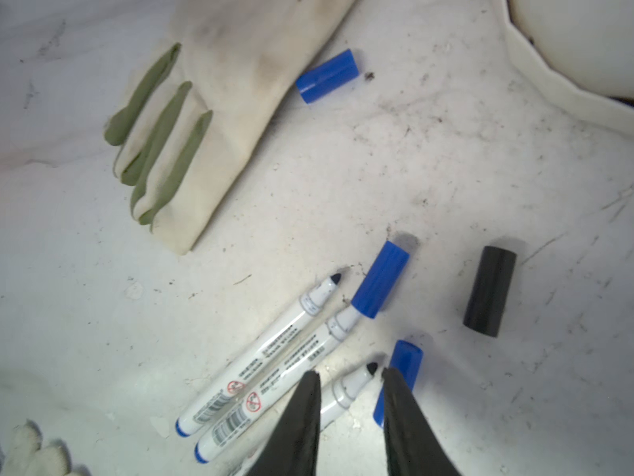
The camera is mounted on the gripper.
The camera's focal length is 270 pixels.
Poking the blue cap seen at x=375, y=288 so it drifts away from the black plastic cap seen at x=486, y=306: left or right side, as the camera sees it?
right
Suppose the robot picks up the black plastic cap seen at x=486, y=306, then the pen seen at x=295, y=318. Which way does its hand move between the picks, right or left?
left
